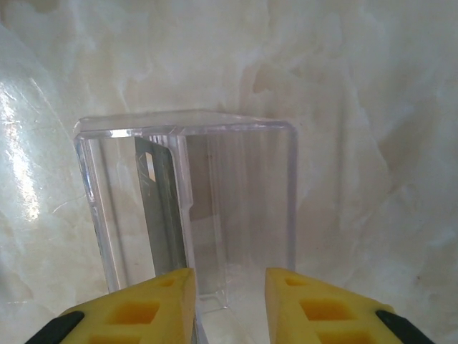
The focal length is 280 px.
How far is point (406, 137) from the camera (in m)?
0.152
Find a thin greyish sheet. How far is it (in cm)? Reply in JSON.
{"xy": [163, 208], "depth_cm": 14.5}
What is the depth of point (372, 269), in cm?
17.4
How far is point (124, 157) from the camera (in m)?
0.136
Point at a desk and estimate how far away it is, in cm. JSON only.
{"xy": [372, 107], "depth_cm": 14.5}
